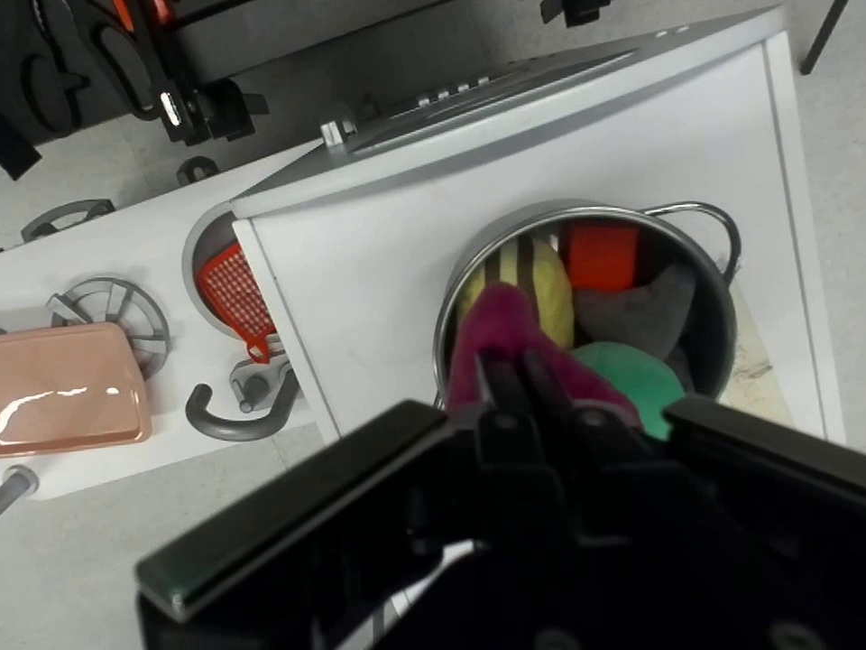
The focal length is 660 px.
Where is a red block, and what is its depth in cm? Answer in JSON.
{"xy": [603, 257], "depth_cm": 29.2}
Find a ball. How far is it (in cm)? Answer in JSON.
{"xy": [636, 379], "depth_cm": 24.0}
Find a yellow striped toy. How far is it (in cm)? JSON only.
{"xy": [537, 280], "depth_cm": 27.0}
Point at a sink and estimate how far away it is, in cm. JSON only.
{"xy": [194, 257], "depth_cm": 72.0}
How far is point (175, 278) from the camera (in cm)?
72.4
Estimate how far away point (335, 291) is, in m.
0.325
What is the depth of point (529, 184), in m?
0.304
